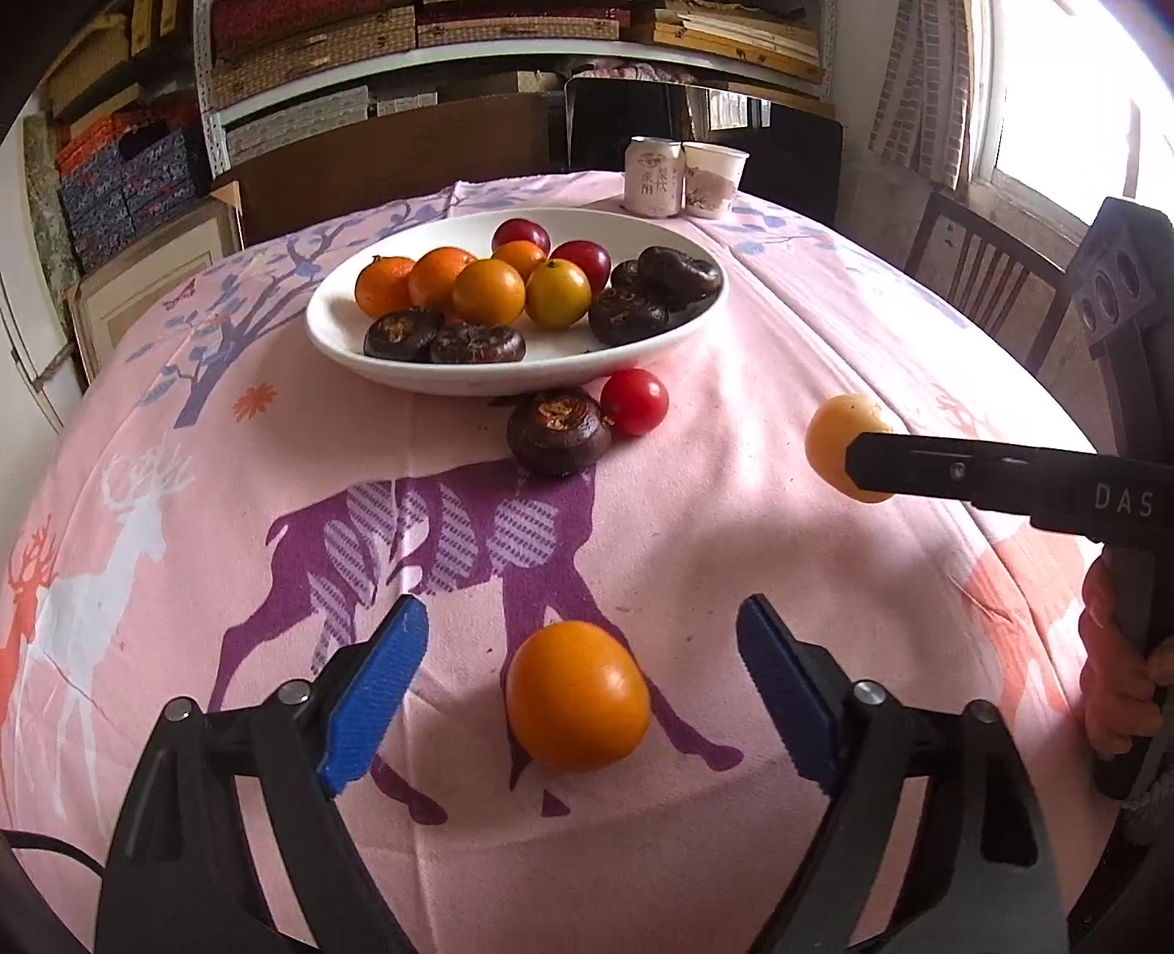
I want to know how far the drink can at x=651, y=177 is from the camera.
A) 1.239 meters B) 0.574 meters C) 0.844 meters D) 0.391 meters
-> D) 0.391 meters
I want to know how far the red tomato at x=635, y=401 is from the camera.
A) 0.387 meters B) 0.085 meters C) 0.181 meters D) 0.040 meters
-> C) 0.181 meters
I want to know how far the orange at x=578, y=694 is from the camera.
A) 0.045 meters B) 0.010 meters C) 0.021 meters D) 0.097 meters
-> D) 0.097 meters
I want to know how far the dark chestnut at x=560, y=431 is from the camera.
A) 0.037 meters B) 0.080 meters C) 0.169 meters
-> C) 0.169 meters
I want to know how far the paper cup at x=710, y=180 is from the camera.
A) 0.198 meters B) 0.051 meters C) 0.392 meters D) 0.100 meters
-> C) 0.392 meters
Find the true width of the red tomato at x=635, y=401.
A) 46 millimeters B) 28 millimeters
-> B) 28 millimeters
